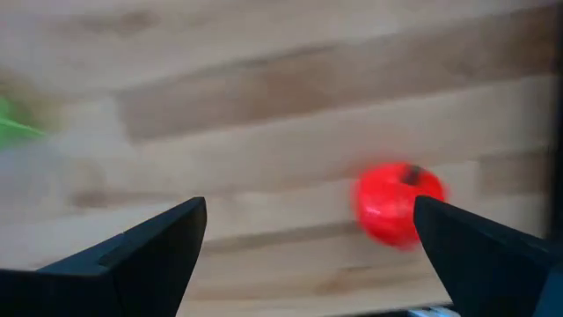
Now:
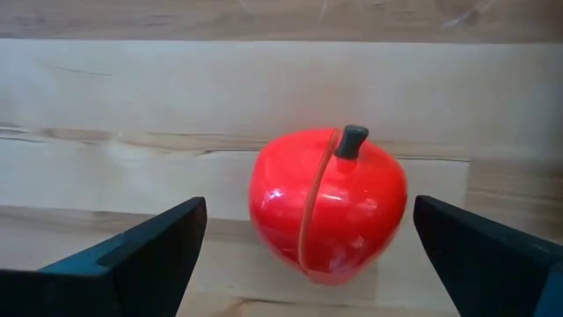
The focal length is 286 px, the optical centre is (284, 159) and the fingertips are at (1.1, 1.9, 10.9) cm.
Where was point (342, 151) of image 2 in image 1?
[407, 180]
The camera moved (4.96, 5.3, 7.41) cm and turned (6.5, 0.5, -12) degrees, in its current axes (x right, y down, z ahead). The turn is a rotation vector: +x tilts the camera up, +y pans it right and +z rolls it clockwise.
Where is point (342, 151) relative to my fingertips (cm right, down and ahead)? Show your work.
Match in image 1: (407, 180)
Lens distortion: small
Corrected for the turn = (407, 180) rotated by (-6.5, -0.5, 12) degrees = (396, 238)
Shift in y = 238 - 151 = 87 px
Pixels from centre = 238 - 159 = 79 px
Depth = (focal length · move down - pixels from centre · move ahead) / shift = (286 · 5.3 - 79 · 7.41) / 87 = (1515.8 - 585.39) / 87 = 930.41 / 87 = 10.7 cm
Right of the camera = (x - centre x) · depth / focal length = (342 - 284) · 10.7 / 286 = 2.2 cm
Down from the camera = (y - centre y) · depth / focal length = (151 - 159) · 10.7 / 286 = -0.3 cm
Offset = (right, down, depth) - fingertips = (2.2, -0.3, 10.7) - (1.1, 1.9, 10.9) = (1.1, -2.2, -0.2) cm
If I closed now, would that point be between the fingertips? no
